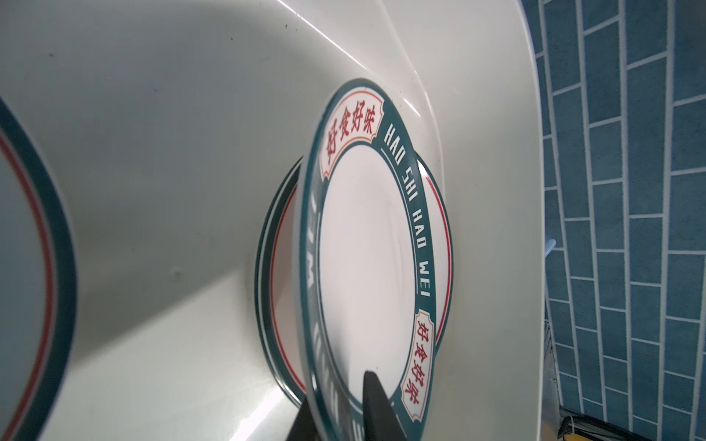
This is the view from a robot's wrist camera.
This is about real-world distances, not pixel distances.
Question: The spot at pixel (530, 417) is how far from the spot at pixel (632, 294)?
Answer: 49.3 cm.

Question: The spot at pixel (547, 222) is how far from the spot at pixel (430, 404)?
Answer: 47.9 cm.

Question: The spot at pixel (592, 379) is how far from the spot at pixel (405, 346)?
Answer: 73.6 cm.

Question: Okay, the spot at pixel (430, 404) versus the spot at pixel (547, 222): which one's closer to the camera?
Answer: The spot at pixel (430, 404).

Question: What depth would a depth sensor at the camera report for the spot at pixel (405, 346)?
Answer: 16.8 cm.

